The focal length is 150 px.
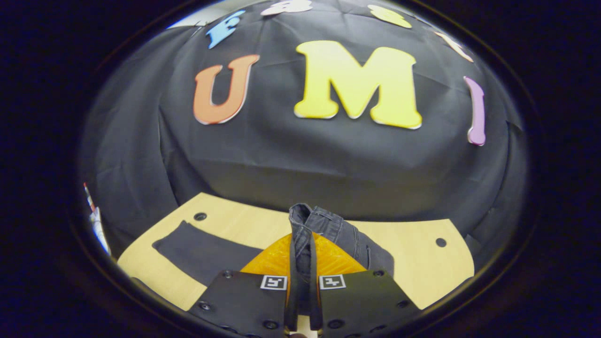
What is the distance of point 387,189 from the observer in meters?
0.478

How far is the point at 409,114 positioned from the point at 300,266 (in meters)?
0.498

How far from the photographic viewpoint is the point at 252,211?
21.38 inches

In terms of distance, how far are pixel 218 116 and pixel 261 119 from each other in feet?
0.647

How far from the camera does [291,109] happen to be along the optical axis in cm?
41.5

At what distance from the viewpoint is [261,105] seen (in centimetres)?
43.2

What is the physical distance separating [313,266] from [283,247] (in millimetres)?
33

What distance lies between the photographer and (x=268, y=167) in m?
0.513

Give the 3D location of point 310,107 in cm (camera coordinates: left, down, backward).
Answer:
(-2.6, -21.6, -40.0)

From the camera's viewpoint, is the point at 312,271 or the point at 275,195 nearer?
the point at 312,271

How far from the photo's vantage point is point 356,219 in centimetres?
54.6

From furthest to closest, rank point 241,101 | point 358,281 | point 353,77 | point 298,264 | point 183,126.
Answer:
point 183,126, point 241,101, point 353,77, point 298,264, point 358,281

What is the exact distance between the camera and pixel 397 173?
0.445m

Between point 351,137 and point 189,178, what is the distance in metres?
0.792

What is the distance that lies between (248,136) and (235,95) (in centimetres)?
18.5

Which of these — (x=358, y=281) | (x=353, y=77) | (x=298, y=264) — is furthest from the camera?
(x=353, y=77)

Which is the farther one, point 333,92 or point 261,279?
point 333,92

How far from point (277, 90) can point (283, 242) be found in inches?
18.13

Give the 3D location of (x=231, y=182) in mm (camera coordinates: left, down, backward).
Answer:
(290, 48, -576)

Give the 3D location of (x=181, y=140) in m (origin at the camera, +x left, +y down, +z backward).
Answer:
(0.600, -0.184, -0.554)

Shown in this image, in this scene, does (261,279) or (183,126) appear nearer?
(261,279)

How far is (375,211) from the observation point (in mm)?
523

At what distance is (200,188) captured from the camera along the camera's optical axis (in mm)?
653
